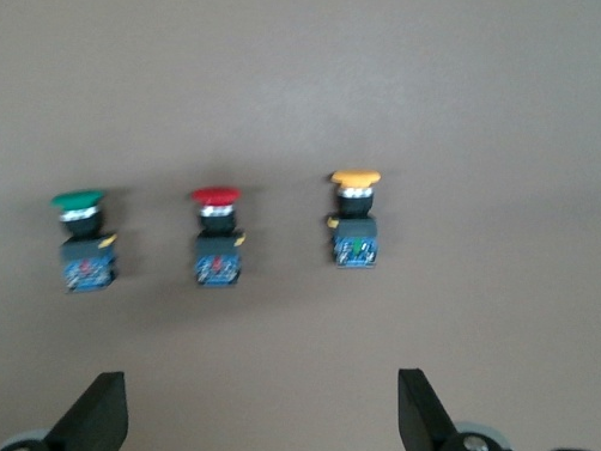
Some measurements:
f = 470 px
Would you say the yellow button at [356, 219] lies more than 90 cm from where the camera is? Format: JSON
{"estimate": false}
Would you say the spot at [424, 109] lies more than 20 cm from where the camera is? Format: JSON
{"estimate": true}
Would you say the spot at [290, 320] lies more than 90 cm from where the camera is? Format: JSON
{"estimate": false}
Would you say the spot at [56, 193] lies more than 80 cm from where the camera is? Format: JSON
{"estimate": false}
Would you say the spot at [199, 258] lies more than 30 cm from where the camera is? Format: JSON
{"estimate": true}
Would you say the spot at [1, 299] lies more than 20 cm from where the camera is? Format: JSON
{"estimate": true}
